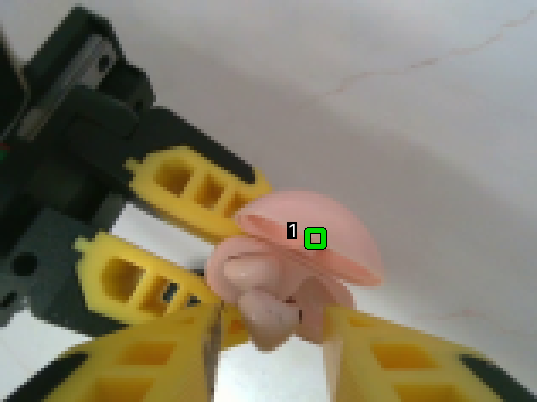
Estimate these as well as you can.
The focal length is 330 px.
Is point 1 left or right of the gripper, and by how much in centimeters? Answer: 1.1 to the right
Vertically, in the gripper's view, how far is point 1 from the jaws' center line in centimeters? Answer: 2.5 up
